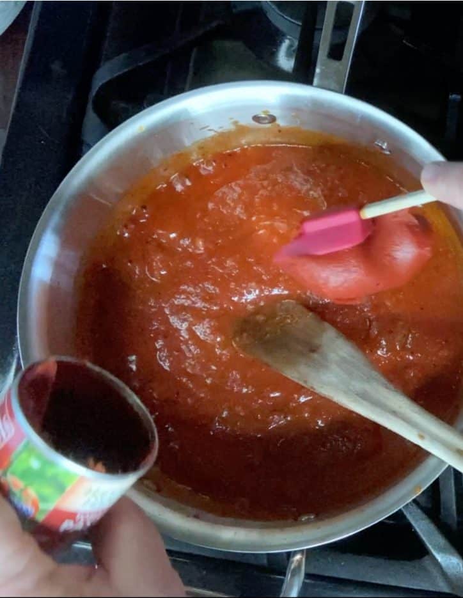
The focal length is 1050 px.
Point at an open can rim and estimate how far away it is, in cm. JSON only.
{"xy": [68, 461], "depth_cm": 36.6}
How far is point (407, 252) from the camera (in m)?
0.487
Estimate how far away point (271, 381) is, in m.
0.500
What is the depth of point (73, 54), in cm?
53.4
